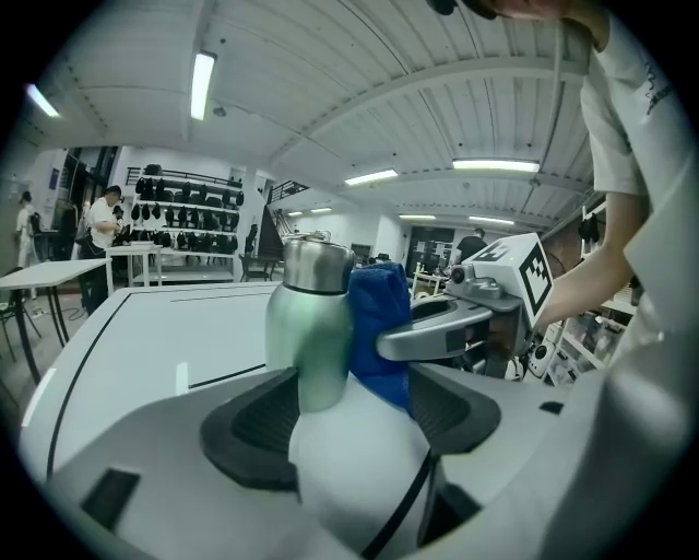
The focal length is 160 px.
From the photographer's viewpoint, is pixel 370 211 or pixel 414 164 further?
pixel 370 211

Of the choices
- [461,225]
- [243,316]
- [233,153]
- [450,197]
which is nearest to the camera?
[243,316]

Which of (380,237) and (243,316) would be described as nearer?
(243,316)

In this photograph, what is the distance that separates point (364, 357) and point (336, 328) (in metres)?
0.04

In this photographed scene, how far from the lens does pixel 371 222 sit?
4.93 metres

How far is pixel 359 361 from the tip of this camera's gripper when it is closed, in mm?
36

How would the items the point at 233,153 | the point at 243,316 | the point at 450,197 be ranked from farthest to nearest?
1. the point at 450,197
2. the point at 233,153
3. the point at 243,316

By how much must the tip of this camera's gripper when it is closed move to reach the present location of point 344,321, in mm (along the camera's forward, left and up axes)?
(14, 14, 25)

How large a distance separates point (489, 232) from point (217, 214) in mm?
7130

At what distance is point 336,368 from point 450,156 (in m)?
3.32

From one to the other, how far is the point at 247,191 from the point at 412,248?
4.91 m

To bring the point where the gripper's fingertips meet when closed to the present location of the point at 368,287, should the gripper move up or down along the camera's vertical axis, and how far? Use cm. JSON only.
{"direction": "up", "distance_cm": 5.1}

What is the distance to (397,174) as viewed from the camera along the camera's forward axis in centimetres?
246.5

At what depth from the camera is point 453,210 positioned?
399.0 centimetres

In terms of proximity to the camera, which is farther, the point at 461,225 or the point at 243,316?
the point at 461,225

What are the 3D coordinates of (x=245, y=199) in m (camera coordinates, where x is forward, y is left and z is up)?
(2.805, 2.182, 1.718)

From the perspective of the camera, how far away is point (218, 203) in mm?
2287

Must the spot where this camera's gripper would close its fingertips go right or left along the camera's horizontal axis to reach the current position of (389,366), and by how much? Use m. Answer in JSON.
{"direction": "right", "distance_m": 0.025}

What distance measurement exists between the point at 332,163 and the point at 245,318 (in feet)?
12.60

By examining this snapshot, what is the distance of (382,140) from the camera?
2.11 m

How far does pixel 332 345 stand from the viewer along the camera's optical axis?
0.384ft

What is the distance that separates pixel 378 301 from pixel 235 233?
3.49 m

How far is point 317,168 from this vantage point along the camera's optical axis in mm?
3328

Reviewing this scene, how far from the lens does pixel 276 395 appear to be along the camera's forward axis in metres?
0.07

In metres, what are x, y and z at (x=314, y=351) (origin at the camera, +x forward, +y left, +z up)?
(0.112, 0.027, -0.049)

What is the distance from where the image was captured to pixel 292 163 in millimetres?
3106

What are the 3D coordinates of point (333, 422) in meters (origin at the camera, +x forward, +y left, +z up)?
(0.110, 0.015, -0.113)
